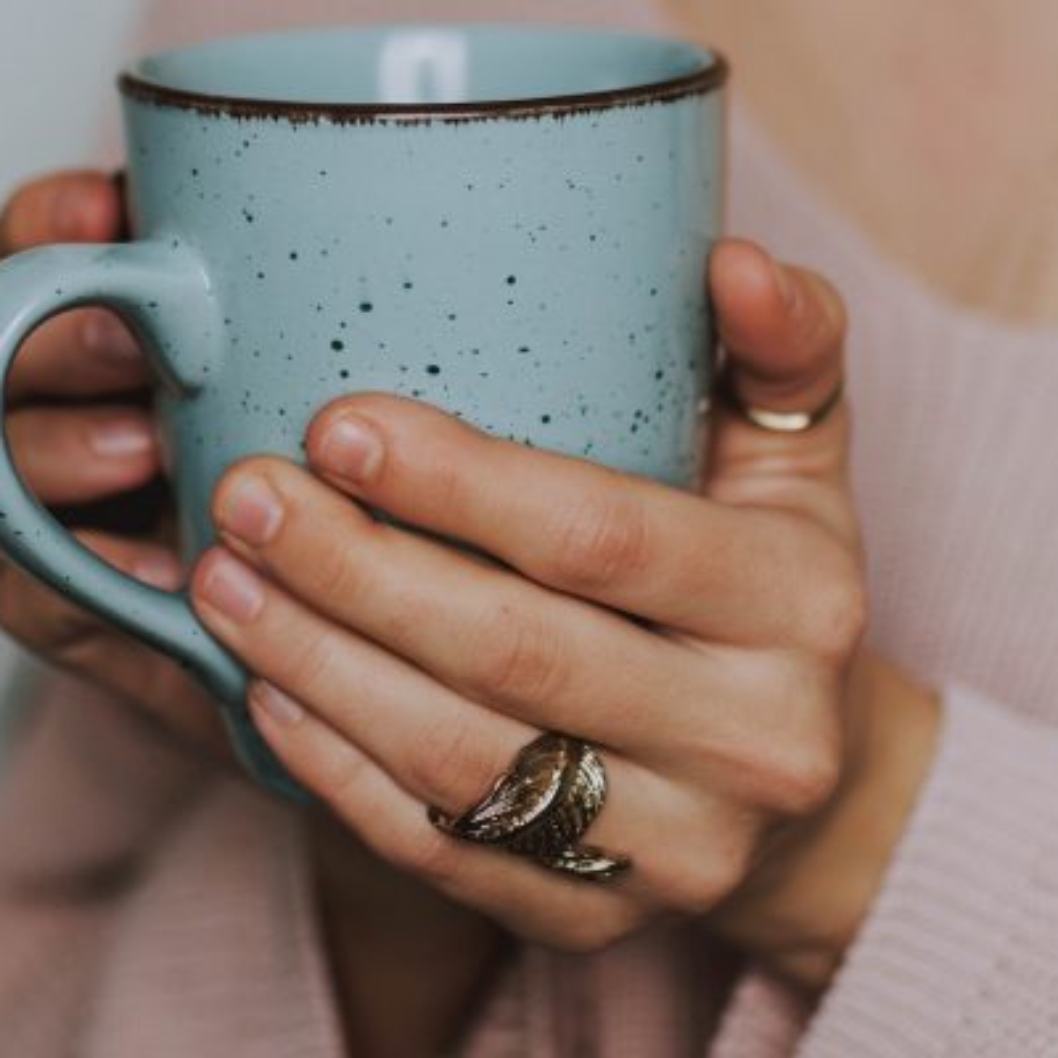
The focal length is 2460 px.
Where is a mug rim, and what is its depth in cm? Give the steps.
Position in the image: (427, 112)
Endpoints: (120, 91), (728, 75)
Apparent size = √((728 - 120)² + (91 - 75)²) = 608 px
True size ≈ 8.6 cm
Distance = focal length × true size / apparent size = 2460 × 8.6 / 608 = 34.8 cm
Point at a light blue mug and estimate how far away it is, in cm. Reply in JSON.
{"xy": [368, 273], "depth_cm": 33.6}
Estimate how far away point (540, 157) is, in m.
0.334
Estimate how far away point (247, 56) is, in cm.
39.9
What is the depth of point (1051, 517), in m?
0.493
